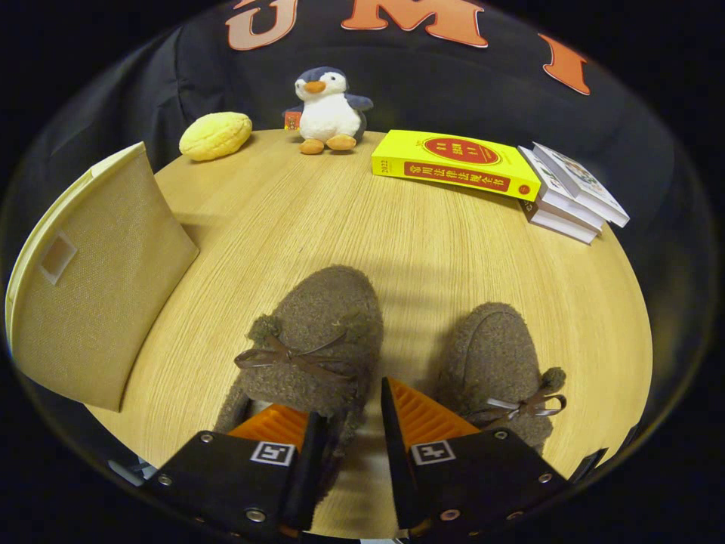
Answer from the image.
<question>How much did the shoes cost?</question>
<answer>Can't tell from the photo.</answer>
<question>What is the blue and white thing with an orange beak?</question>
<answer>A plush penguin.</answer>
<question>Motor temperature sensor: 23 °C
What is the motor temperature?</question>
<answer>The motor temperature is 23 °C.</answer>
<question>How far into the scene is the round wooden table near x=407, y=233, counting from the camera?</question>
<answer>0.289 m</answer>
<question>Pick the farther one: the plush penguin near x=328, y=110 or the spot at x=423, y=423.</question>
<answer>the plush penguin near x=328, y=110</answer>
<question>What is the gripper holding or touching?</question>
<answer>The gripper's left finger seems to be inside or against the left brown shoe, but its jaws are open and don't appear to be gripping anything.</answer>
